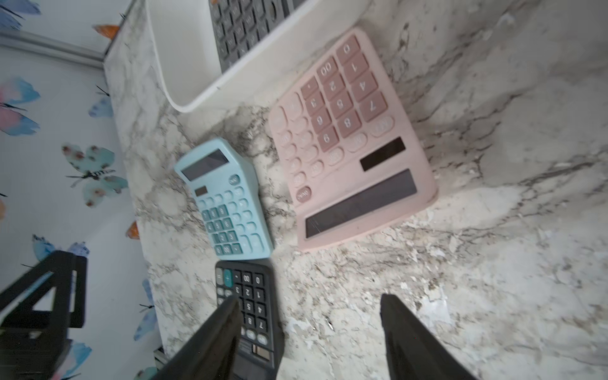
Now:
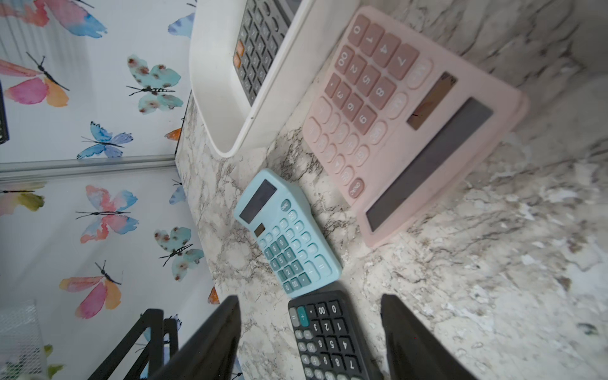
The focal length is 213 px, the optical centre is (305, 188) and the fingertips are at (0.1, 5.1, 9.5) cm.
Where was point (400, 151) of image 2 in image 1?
[347, 182]
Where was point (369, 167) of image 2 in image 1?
[319, 181]
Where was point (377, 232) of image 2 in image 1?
[310, 240]
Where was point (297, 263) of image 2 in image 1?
[233, 233]
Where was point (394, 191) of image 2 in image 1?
[332, 212]
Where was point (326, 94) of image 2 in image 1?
[301, 93]
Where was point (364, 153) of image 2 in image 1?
[319, 168]
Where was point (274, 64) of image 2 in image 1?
[256, 50]
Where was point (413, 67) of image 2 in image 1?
[379, 118]
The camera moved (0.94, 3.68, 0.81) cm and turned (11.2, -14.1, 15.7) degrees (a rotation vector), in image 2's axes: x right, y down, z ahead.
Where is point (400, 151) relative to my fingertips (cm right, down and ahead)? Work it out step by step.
Match in image 1: (347, 182)
Lens distortion: small
Corrected for the turn = (347, 182) rotated by (-11.2, 14.1, -15.7) degrees = (408, 205)
Shift in y = 205 - 151 = 54 px
Pixels from centre = 205 - 188 = 17 px
Depth = (focal length * move down - pixels from centre * move ahead) / shift = (213 * 3.68 - 17 * 0.81) / 54 = (783.84 - 13.77) / 54 = 770.07 / 54 = 14.3 cm
Right of the camera ≈ 6.4 cm
Down from the camera ≈ -2.3 cm
From the fingertips = (right, down, depth) - fingertips = (6.4, -2.3, 14.3) - (0.1, 5.1, 9.5) = (6.3, -7.4, 4.8) cm
Between the fingers? no
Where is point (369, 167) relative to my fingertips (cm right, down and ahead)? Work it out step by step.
Match in image 1: (319, 181)
Lens distortion: small
Corrected for the turn = (319, 181) rotated by (-11.2, 14.1, -15.7) degrees = (377, 212)
Shift in y = 212 - 167 = 45 px
Pixels from centre = 212 - 188 = 24 px
Depth = (focal length * move down - pixels from centre * move ahead) / shift = (213 * 3.68 - 24 * 0.81) / 45 = (783.84 - 19.44) / 45 = 764.4 / 45 = 17.0 cm
Right of the camera = (x - centre x) * depth / focal length = (369 - 305) * 17.0 / 213 = 5.1 cm
Down from the camera = (y - centre y) * depth / focal length = (167 - 188) * 17.0 / 213 = -1.7 cm
From the fingertips = (right, down, depth) - fingertips = (5.1, -1.7, 17.0) - (0.1, 5.1, 9.5) = (5.0, -6.8, 7.5) cm
Between the fingers? no
